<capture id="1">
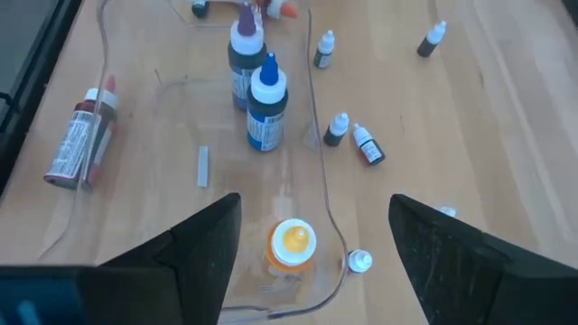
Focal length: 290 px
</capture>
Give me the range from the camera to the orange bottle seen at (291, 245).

about 17.4 centimeters

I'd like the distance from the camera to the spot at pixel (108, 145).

about 28.6 centimeters

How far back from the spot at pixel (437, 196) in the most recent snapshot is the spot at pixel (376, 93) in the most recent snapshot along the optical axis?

about 4.7 centimeters

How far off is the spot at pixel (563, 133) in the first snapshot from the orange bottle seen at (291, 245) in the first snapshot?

about 40.1 centimeters

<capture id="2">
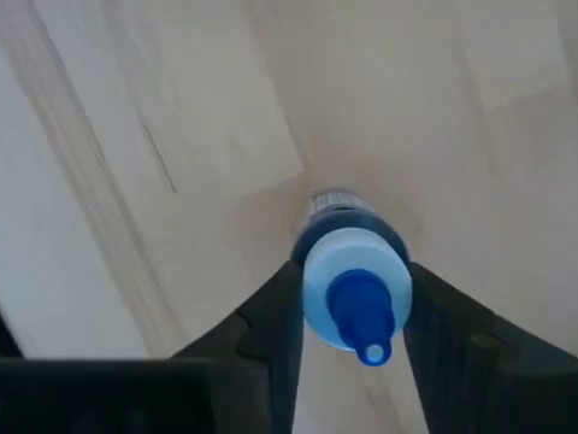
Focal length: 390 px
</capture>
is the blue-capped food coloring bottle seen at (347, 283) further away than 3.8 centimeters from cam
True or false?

true

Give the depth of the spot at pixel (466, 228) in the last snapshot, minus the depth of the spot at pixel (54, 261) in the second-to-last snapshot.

-4.5 centimeters

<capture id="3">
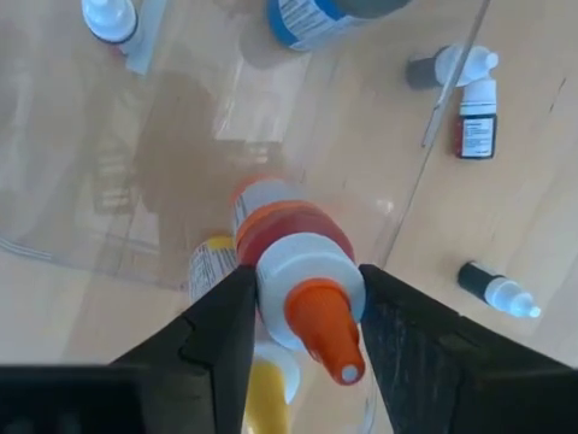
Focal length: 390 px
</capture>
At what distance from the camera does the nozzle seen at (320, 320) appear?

about 8.3 centimeters

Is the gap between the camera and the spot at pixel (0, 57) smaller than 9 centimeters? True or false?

false

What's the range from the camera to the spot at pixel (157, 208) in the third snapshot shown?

about 19.2 centimeters

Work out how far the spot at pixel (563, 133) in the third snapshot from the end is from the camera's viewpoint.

about 36.5 centimeters

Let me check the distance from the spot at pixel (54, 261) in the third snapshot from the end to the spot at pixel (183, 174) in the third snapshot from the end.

about 12.6 centimeters

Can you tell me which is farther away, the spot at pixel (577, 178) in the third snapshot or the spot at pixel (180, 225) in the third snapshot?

the spot at pixel (577, 178) in the third snapshot

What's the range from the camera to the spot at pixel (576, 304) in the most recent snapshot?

about 28.3 centimeters

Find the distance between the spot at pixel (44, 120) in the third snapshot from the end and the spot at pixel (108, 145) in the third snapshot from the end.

about 8.0 centimeters

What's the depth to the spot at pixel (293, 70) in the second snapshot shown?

about 19.7 centimeters

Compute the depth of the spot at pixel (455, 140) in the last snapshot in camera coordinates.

about 22.6 centimeters

